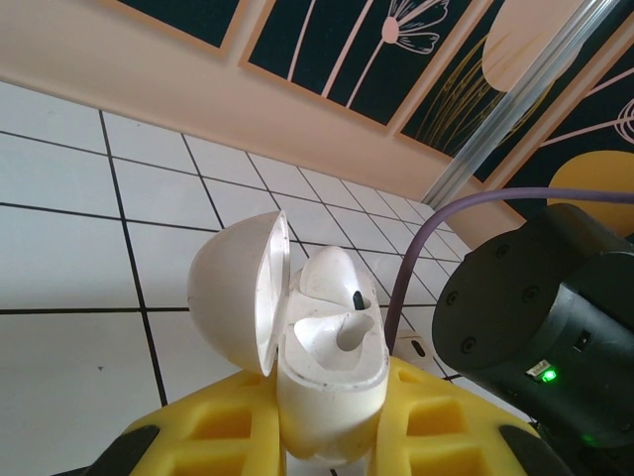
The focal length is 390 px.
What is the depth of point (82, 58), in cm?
45.4
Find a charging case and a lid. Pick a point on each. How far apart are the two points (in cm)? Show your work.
Charging case: at (256, 312), depth ~ 6.4 cm
Lid: at (241, 270), depth ~ 6.7 cm
Offset across the image ~ 0.7 cm
Depth offset = 6.7 - 6.4 = 0.3 cm
Distance = sqrt(offset across the image**2 + depth offset**2) = sqrt(0.7**2 + 0.3**2) = 0.8 cm
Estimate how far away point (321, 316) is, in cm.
7.6
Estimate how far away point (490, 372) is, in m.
0.122
